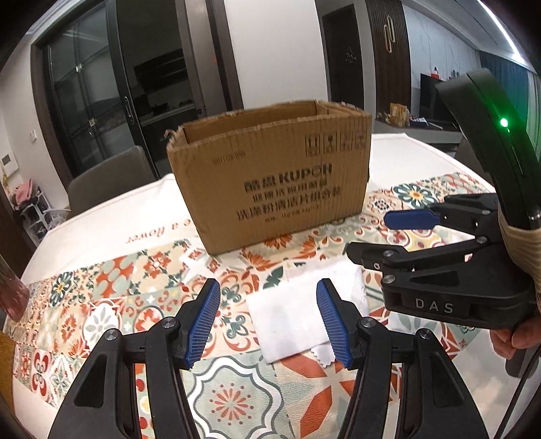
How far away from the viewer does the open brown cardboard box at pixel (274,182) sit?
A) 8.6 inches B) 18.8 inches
A) 8.6 inches
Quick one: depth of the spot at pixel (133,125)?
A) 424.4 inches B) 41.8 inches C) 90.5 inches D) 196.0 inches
B) 41.8 inches
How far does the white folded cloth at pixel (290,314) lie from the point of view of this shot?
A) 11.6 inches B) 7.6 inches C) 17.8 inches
B) 7.6 inches
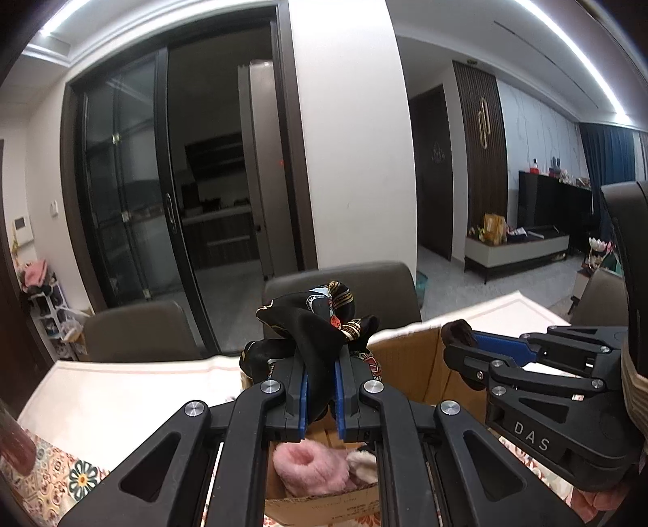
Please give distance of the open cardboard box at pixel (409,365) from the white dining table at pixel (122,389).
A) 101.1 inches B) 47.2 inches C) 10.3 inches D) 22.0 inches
D) 22.0 inches
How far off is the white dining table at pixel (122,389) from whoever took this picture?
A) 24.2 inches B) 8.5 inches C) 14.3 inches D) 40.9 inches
C) 14.3 inches
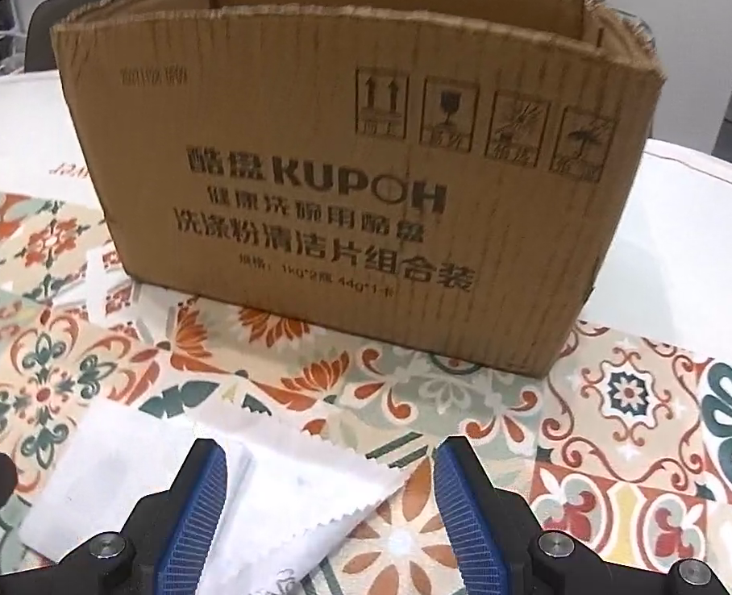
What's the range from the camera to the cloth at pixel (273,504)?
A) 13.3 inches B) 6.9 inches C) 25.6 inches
B) 6.9 inches
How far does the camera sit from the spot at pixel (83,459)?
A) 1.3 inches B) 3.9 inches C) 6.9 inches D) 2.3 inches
C) 6.9 inches
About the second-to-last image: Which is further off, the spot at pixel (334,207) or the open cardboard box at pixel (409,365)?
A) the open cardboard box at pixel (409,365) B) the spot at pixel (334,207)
B) the spot at pixel (334,207)
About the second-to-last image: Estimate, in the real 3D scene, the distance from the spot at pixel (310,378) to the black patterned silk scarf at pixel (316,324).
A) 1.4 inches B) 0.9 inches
B) 0.9 inches
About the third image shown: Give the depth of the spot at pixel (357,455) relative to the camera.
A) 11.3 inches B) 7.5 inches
B) 7.5 inches
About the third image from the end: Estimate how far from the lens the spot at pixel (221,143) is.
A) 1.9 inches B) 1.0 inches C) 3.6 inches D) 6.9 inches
D) 6.9 inches
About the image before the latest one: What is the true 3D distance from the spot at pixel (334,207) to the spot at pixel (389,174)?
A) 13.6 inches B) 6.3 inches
A) 13.6 inches
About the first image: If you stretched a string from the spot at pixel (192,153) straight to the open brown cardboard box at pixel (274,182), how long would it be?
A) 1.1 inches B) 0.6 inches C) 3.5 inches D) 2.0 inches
C) 3.5 inches
